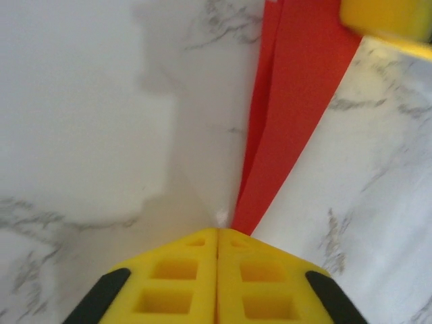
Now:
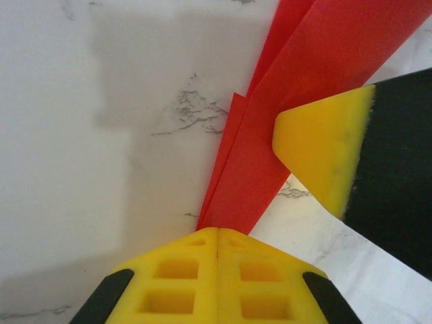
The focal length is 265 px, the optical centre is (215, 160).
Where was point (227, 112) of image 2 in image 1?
[259, 19]
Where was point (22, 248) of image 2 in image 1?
[86, 165]
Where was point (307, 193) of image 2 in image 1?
[358, 104]
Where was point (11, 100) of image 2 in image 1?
[50, 25]
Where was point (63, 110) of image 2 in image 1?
[97, 30]
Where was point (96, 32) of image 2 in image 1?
out of view
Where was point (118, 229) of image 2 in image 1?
[166, 147]
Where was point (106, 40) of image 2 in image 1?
out of view
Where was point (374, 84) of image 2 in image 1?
moved
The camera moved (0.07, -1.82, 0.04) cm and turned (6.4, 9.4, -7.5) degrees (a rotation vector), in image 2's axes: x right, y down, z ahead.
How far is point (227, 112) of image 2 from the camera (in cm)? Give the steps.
Match in image 1: (259, 19)
Lens distortion: small
Corrected for the turn = (259, 19) rotated by (-6.4, -9.4, 7.5) degrees = (229, 61)
Parallax in y = 61 − 112 = -51 px
Pixels from centre = 61 − 160 = -99 px
Depth = (focal length × move down − pixels from centre × move ahead) / parallax = (265 × (-1.82) − (-99) × 0.04) / (-51) = (-482.3 − (-3.96)) / (-51) = -478.34 / (-51) = 9.4 cm
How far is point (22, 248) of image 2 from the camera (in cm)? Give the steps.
Match in image 1: (86, 165)
Lens distortion: small
Corrected for the turn = (86, 165) rotated by (-6.4, -9.4, 7.5) degrees = (25, 175)
Parallax in y = 175 − 248 = -73 px
Pixels from centre = 175 − 160 = 15 px
Depth = (focal length × move down − pixels from centre × move ahead) / parallax = (265 × (-1.82) − 15 × 0.04) / (-73) = (-482.3 − 0.6) / (-73) = -482.9 / (-73) = 6.6 cm
